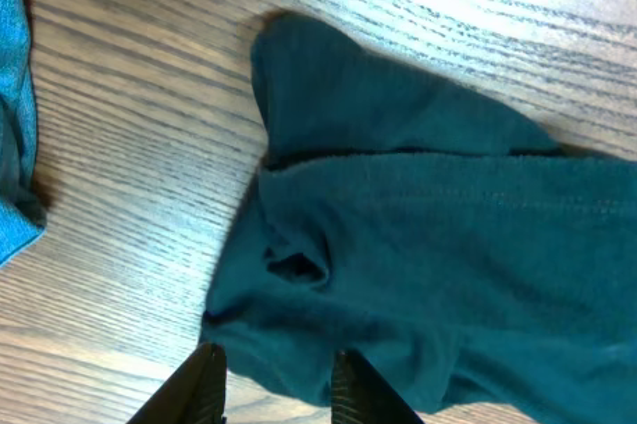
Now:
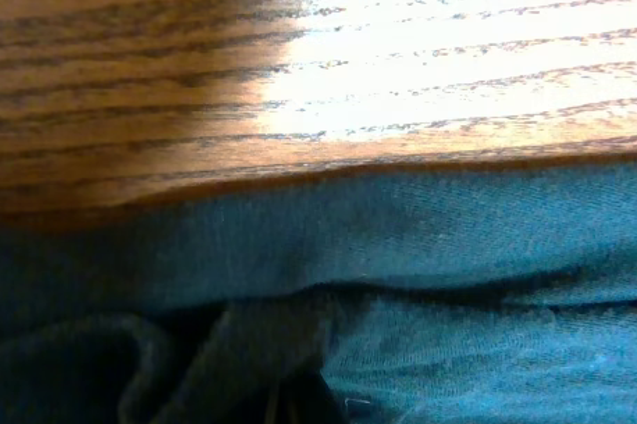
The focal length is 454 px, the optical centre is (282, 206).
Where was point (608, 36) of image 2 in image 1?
out of view
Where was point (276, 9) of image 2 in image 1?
[594, 65]
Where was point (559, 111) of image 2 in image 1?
out of view
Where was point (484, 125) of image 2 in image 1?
out of view
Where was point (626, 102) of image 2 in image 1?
out of view
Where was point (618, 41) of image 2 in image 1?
out of view
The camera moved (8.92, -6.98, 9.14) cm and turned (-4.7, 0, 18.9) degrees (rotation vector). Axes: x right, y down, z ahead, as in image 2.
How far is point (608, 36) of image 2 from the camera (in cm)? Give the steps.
In image 1: out of view, so can't triangulate
Depth by eye ≈ 7.3 cm
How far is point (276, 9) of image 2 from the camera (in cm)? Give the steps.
In image 1: (594, 65)
Lens distortion: small
Without the rotation = (594, 65) rotated by (4.7, 0, -18.9) degrees = (535, -75)
Disparity in x = 535 − 276 = 259 px
Pixels from centre = 535 − 282 = 253 px
Depth = (focal length × move right − pixels from centre × move ahead) / disparity = (454 × 8.92 − 253 × 9.14) / 259 = (4049.68 − 2312.42) / 259 = 1737.26 / 259 = 6.7 cm
